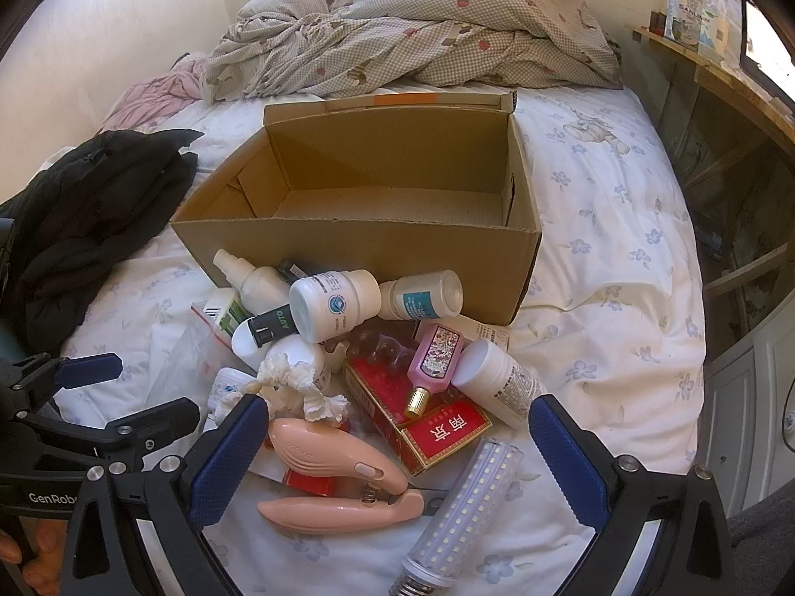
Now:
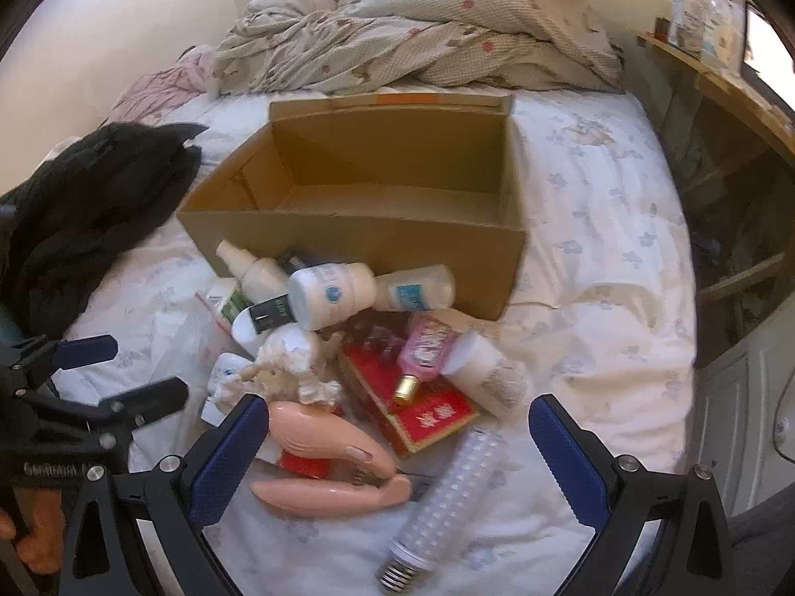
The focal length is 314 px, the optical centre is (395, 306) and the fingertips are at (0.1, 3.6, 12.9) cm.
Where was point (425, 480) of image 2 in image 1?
[438, 494]
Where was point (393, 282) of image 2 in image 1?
[399, 289]
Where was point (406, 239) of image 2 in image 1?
[411, 243]
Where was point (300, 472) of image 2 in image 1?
[308, 490]
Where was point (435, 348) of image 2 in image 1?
[445, 357]
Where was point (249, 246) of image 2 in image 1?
[247, 255]
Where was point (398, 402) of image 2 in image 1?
[409, 416]
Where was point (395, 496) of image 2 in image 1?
[407, 512]
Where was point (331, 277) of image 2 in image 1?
[335, 286]
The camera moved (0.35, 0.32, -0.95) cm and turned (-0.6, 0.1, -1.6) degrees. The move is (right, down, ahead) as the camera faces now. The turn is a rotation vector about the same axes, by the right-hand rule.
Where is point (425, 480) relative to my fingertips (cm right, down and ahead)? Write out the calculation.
Match in image 1: (438, 494)
Lens distortion: too large to triangulate
Depth: about 16.9 cm
Right of the camera: about 1.8 cm
Down from the camera: about 10.5 cm
From the fingertips = (right, down, depth) - fingertips = (1.8, 10.5, 16.9) - (0.1, 3.6, 12.9) = (1.7, 6.9, 4.0) cm
Between the fingers? no
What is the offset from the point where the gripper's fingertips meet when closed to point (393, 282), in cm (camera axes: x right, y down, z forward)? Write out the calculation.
Match in image 1: (399, 289)
Lens distortion: small
Corrected for the turn = (399, 289) rotated by (0.6, -0.1, 1.6) degrees = (399, 286)
Parallax in x = 399 - 393 = 6 px, too small to triangulate
Depth: about 19.1 cm
Right of the camera = (x - centre x) * depth / focal length = (393 - 395) * 19.1 / 314 = -0.1 cm
Down from the camera = (y - centre y) * depth / focal length = (282 - 306) * 19.1 / 314 = -1.5 cm
From the fingertips = (right, down, depth) - fingertips = (-0.1, -1.5, 19.1) - (0.1, 3.6, 12.9) = (-0.2, -5.1, 6.2) cm
Between the fingers? no
